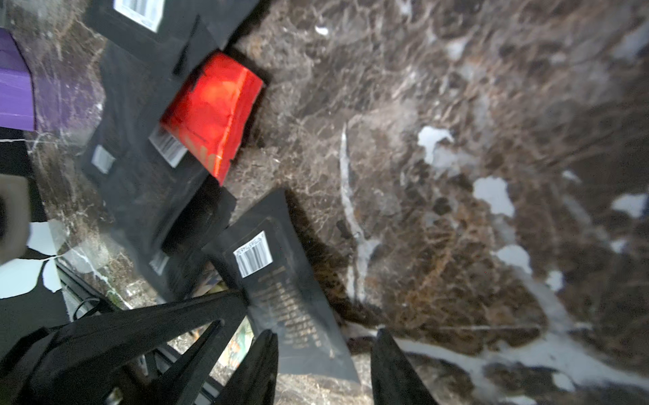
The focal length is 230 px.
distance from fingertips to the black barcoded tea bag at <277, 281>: 36 millimetres.
